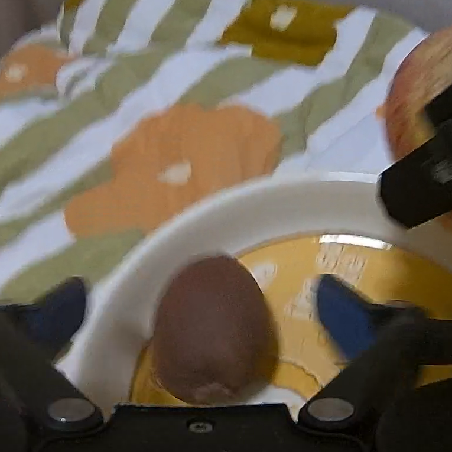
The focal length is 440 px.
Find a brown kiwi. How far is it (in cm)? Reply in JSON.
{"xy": [214, 337], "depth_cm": 15.3}
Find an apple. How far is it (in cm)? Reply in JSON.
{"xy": [451, 51], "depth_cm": 11.2}
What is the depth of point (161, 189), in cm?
53.1
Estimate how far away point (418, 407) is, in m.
0.057
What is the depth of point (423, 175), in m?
0.095
